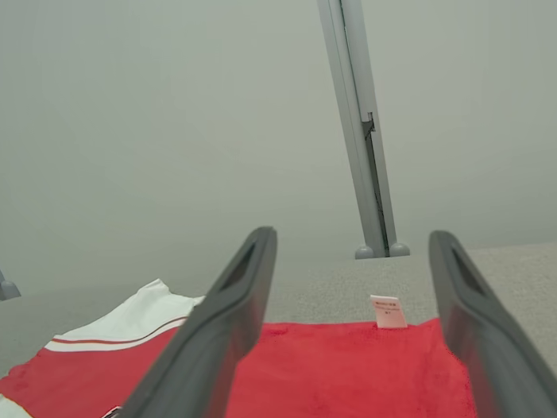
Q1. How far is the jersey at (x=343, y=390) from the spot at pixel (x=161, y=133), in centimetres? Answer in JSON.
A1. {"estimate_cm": 67.1}

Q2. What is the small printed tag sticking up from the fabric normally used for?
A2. Giving care or product information

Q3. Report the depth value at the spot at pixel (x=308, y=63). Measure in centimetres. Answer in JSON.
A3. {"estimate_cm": 66.5}

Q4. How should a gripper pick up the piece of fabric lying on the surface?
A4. Pinch a fold and lift gently

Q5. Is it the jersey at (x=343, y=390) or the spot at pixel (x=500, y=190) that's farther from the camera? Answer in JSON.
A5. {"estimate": "spot at pixel (x=500, y=190)"}

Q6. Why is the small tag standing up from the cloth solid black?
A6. It isn't black; it's whitish with printing

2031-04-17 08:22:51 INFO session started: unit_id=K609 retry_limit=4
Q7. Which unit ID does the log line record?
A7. K609

